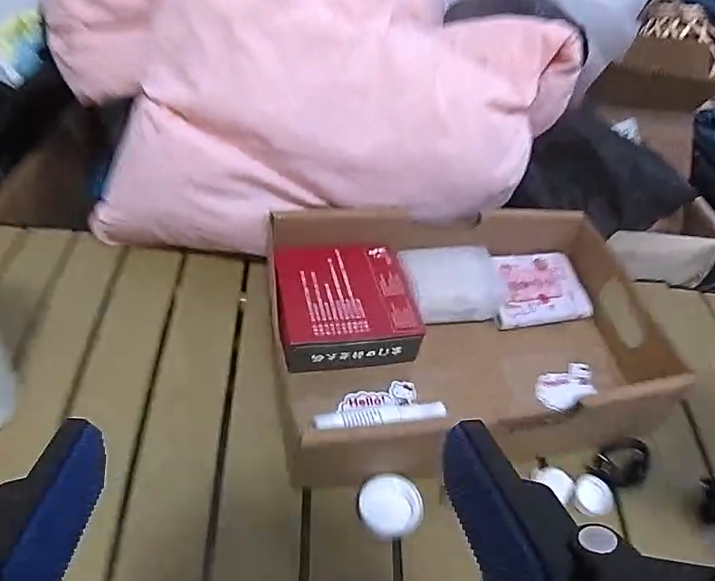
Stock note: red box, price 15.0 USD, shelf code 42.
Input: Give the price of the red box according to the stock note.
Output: The red box is priced at 15.0 USD.
Input: Tell me the distance from the viewpoint to the slatted wooden table located at (147, 357). Answer in metres. A rough figure will do.
Output: 0.40 m
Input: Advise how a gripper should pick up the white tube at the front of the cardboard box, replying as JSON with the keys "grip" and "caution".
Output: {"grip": "close the jaws across the narrow width of the tube, near its middle", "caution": "squeeze gently and avoid catching the front wall of the box"}
Input: how about the shallow cardboard box located at (643, 338), is it farther than 0.9 m from the camera
Output: no
Input: dist the shallow cardboard box located at (643, 338) to the red box located at (343, 298)? Answer in metres. A rough figure will do.
Output: 0.26 m
Input: From the camera, how far is the spot at pixel (146, 570)? Answer in metres. A rough figure will do.
Output: 0.29 m
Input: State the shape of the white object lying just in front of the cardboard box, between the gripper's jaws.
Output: Round, like a disc
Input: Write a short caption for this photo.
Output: A gripper reaches towards an open cardboard box holding a few small items, with a plump pink fabric item behind it.
